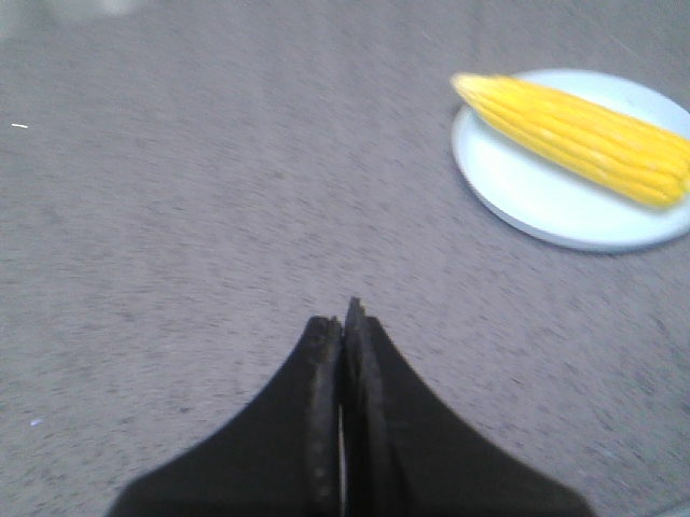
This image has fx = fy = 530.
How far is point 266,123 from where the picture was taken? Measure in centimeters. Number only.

47.5

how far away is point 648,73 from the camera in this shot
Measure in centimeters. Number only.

47.8

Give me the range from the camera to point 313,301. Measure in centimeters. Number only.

34.8

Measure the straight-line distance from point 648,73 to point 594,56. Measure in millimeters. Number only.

50

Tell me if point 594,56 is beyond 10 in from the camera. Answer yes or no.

Yes

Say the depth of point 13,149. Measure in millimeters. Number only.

476

